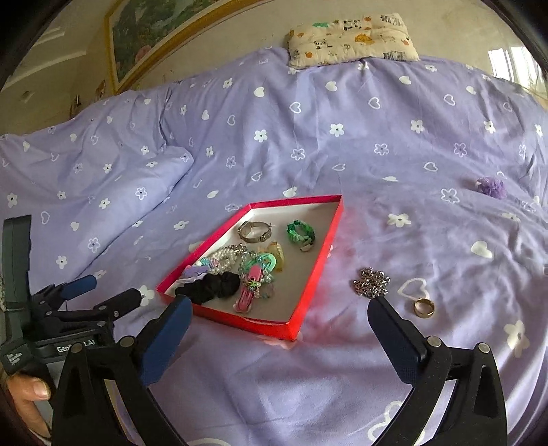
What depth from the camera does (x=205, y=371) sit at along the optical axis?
0.137 m

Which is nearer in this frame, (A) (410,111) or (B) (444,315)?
(B) (444,315)

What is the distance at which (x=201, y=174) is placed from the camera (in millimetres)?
718

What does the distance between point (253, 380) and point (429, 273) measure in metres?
0.213

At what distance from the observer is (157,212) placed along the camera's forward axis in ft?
2.042

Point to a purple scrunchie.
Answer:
(491, 187)

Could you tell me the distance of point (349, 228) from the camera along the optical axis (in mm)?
319

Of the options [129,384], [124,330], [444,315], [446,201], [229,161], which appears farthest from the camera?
[229,161]

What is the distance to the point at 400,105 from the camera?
1.452 ft

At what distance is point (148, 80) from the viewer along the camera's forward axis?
0.904 meters

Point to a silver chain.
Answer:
(371, 286)

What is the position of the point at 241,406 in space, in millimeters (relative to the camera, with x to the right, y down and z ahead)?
(-25, 118, 109)

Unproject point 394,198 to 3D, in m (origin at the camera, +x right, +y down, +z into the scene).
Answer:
(0.215, -0.068, 0.346)

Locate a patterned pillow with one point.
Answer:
[353, 38]

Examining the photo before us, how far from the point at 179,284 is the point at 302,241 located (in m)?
0.192

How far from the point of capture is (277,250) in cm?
27.5

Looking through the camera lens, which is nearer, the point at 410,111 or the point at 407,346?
the point at 407,346

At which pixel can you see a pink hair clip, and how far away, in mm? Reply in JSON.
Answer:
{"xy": [248, 292], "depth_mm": 229}

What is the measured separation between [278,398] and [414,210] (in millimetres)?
334

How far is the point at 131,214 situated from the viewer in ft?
1.856

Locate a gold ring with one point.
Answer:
[425,307]

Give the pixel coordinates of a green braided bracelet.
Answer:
(301,233)

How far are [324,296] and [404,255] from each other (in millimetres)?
119
